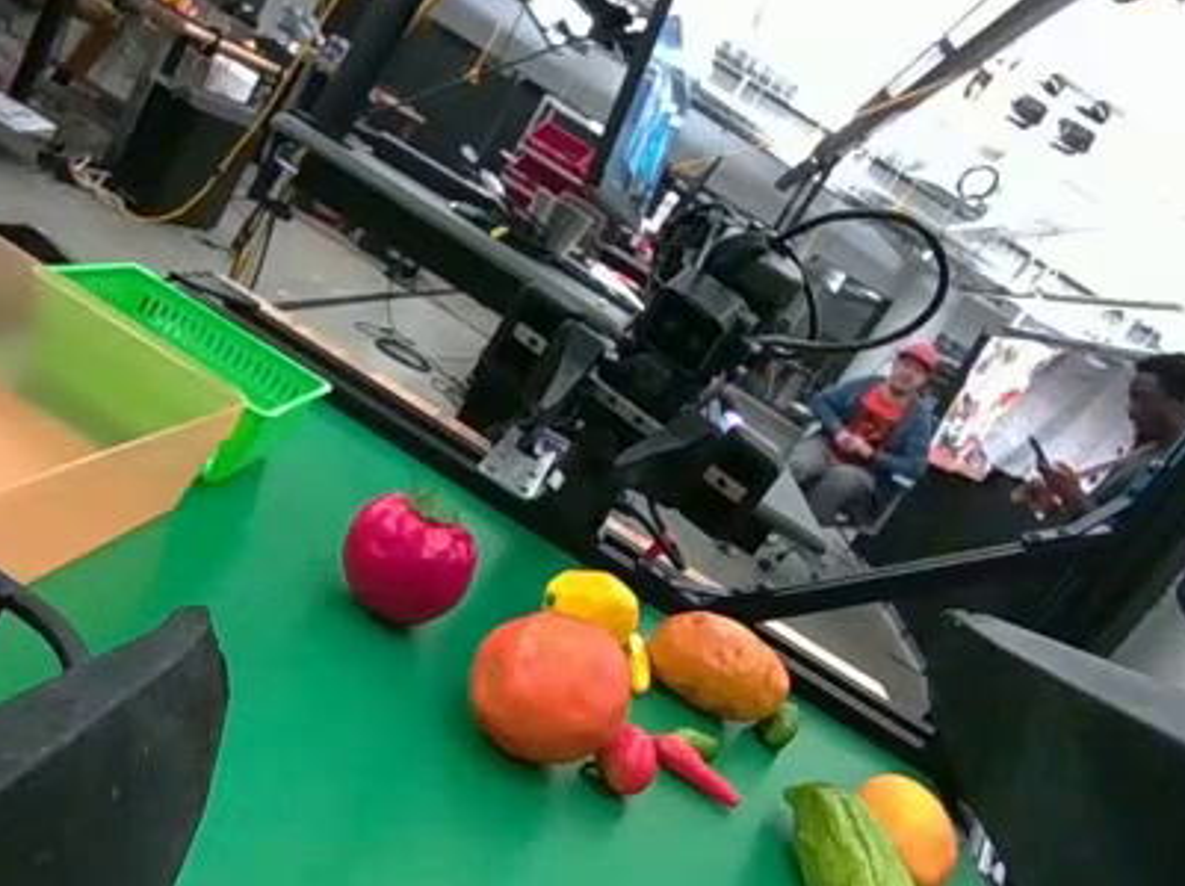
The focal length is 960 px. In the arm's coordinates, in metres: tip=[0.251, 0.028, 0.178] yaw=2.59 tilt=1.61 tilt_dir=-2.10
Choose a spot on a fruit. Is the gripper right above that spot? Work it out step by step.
Fruit: pixel (545, 671)
Where the gripper would land: below the image
Offset right in the image ≈ 0.093 m
Offset up in the image ≈ 0.293 m
Image right, in the arm's axes = (cos(yaw), sin(yaw)) = (cos(2.59), sin(2.59)) = (-0.852, 0.524)
Image up, in the arm's axes = (-sin(yaw), cos(yaw)) = (-0.524, -0.852)
Move = offset right · image right + offset up · image up = 0.093 · (-0.852, 0.524) + 0.293 · (-0.524, -0.852) = (-0.233, -0.201) m
Target = tip + move = (0.251, 0.028) + (-0.233, -0.201) = (0.018, -0.173) m
Length of the move = √((-0.233)² + (-0.201)²) = 0.308 m
Lined up (within 0.02 m)? 0.308 ≥ 0.02, so no
